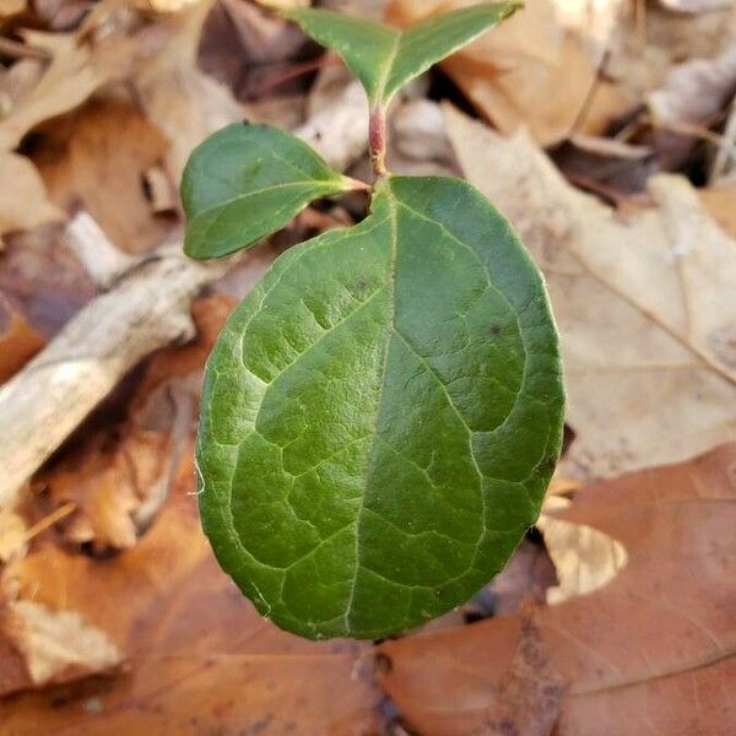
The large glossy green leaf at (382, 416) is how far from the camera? 10.3 cm
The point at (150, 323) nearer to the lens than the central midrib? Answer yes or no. no
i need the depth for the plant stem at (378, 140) 11.7 cm
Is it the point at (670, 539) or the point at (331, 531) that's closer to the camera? the point at (331, 531)
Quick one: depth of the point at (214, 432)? 10.3 cm
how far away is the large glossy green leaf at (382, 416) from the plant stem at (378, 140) 2.8 cm
